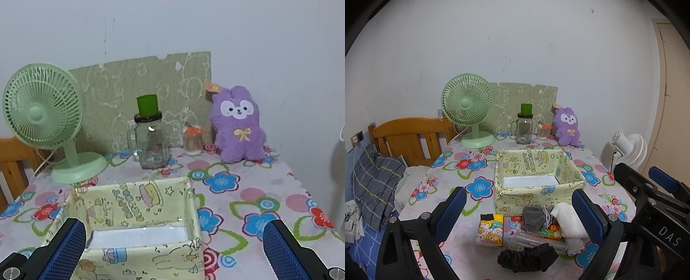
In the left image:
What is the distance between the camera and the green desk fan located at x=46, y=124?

52.4 centimetres.

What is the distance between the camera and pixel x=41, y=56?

68.5 centimetres.

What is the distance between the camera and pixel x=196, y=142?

68.9 centimetres.

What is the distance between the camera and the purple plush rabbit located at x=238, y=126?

62.4 centimetres.

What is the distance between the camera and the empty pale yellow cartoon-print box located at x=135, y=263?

25.3 centimetres.

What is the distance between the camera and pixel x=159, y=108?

74.6 centimetres.

